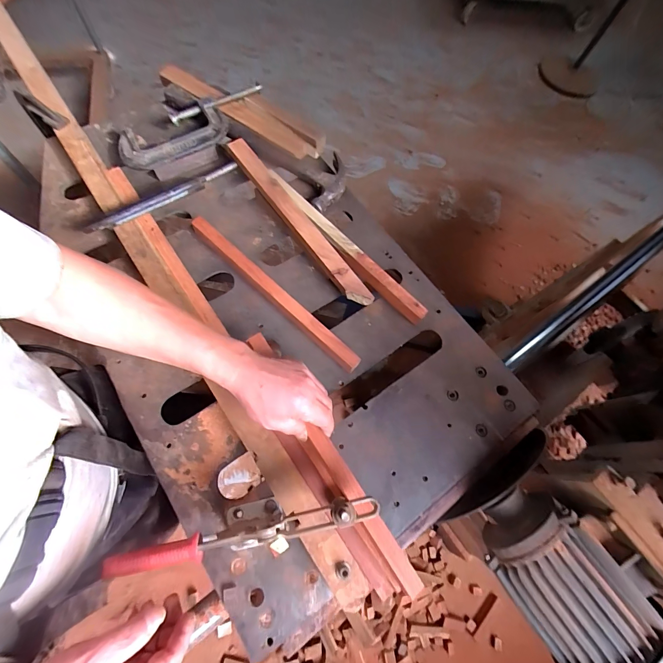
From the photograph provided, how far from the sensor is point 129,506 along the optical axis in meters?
0.47

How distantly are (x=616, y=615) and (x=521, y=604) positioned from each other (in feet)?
0.37

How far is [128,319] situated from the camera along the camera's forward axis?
341 mm

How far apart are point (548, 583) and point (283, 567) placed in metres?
0.36

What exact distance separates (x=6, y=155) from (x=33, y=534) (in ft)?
3.25

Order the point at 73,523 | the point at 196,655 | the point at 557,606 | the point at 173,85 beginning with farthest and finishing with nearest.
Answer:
the point at 196,655, the point at 173,85, the point at 557,606, the point at 73,523

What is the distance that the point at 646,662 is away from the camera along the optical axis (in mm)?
412

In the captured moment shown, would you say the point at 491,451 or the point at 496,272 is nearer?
the point at 491,451

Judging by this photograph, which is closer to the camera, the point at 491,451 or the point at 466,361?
the point at 491,451

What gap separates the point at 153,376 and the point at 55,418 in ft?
0.57

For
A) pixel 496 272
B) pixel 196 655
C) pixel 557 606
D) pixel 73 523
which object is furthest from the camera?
pixel 496 272

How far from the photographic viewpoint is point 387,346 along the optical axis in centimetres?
53.5

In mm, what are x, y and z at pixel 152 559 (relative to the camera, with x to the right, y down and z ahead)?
(-178, 226, 329)

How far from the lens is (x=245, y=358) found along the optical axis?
0.38 meters

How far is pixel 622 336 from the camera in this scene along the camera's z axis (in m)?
0.63

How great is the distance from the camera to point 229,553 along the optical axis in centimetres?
41.4

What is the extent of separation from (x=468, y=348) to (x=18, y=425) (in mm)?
552

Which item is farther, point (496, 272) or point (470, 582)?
point (496, 272)

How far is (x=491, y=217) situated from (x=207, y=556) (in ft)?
5.89

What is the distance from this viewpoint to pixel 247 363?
14.73 inches

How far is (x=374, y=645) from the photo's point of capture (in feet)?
3.16

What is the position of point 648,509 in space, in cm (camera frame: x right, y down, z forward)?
(44.6, 25.0, 46.5)

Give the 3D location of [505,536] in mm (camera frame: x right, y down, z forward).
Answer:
(260, 307, 496)
